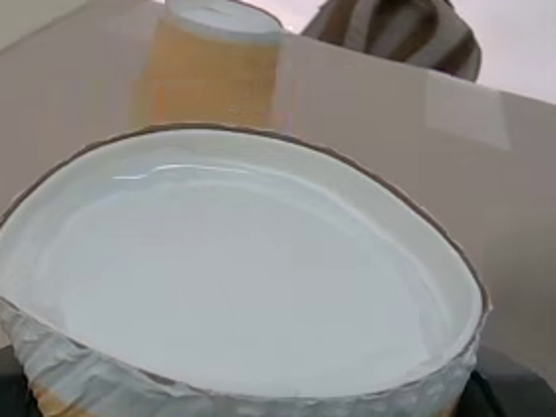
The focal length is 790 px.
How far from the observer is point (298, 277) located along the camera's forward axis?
8.6 centimetres

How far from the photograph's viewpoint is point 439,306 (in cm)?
8.4

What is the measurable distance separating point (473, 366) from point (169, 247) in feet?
0.112

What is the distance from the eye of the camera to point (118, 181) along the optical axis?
0.316 feet

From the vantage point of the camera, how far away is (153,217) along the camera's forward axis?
0.300 ft

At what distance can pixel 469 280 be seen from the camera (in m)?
0.089

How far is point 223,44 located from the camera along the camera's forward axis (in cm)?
34.0

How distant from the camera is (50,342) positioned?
67mm

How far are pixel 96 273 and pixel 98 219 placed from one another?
1.3cm

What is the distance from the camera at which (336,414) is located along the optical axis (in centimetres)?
6.5

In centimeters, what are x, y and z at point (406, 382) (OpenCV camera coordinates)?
(1.1, 1.6, 7.0)

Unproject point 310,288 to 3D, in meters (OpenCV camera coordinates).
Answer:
(0.003, 0.009, 0.084)

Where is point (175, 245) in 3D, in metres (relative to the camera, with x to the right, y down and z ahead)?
(-0.011, 0.004, 0.087)

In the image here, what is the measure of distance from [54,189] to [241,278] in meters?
0.026

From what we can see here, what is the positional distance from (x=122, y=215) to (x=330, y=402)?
37mm

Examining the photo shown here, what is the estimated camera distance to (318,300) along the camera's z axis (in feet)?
0.267
